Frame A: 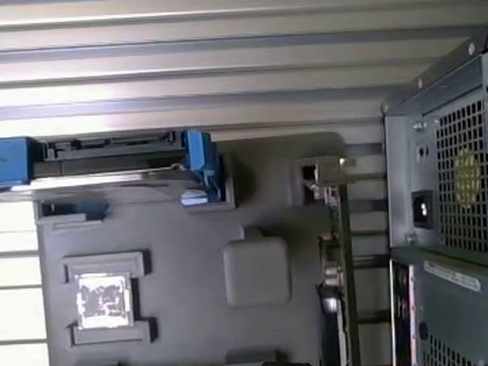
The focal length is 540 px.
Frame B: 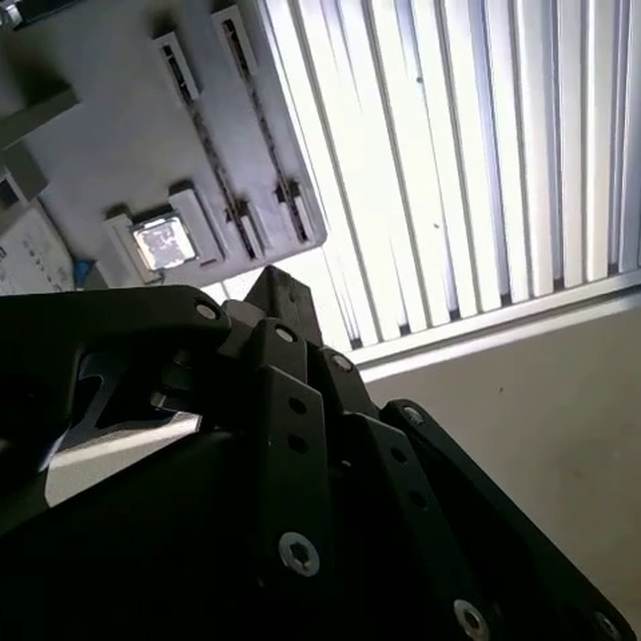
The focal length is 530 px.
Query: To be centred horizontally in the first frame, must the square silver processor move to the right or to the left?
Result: right
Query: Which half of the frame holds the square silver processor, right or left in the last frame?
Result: left
